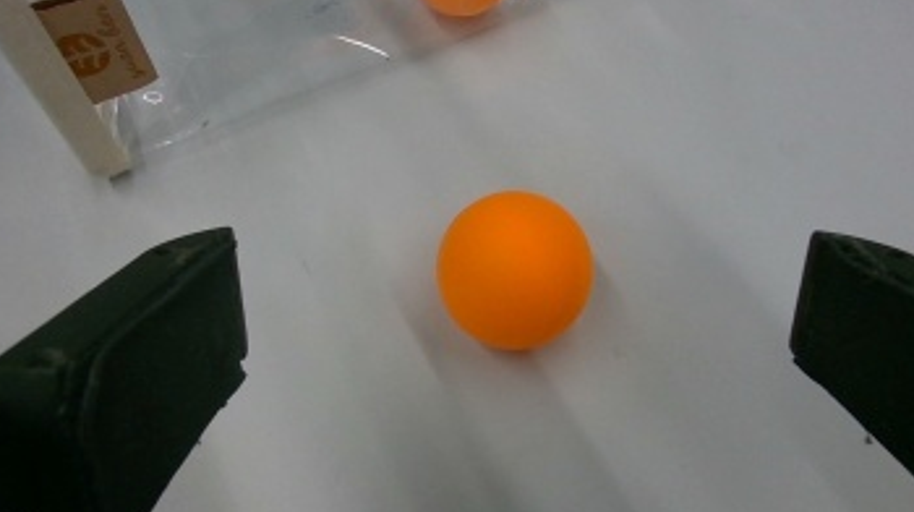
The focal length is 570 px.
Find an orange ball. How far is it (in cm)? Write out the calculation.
Position in the image: (513, 265)
Edges: (481, 202), (550, 340)
Span in pixels = sqrt((550 - 481)**2 + (340 - 202)**2) = 154 px
Actual span ~ 3.8 cm
Distance from the camera = focal length * actual span / span in pixels = 570 * 3.8 / 154 = 14.1 cm
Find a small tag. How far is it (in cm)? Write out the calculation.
Position in the image: (84, 16)
Edges: (66, 56), (131, 23)
Span in pixels = sqrt((131 - 66)**2 + (56 - 23)**2) = 73 px
Actual span ~ 1.7 cm
Distance from the camera = focal length * actual span / span in pixels = 570 * 1.7 / 73 = 13.3 cm
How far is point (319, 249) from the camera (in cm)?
16.8
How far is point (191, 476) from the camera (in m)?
0.14
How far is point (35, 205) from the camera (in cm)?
17.3
